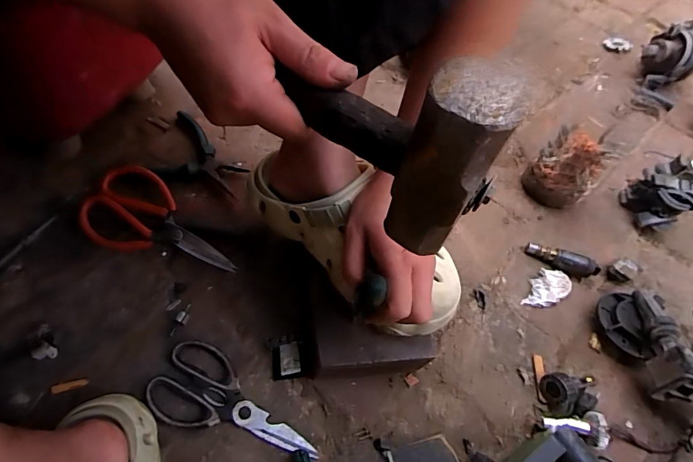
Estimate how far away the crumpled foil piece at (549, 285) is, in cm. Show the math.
Edge pixels: (520, 303), (572, 283)
True size: about 7.2 cm
Apparent size = sqrt((572 - 520)^2 + (303 - 283)^2) = 56 px
Focal length: about 400 px
Depth = focal length * true size / apparent size = 400 * 7.2 / 56 = 51.4 cm
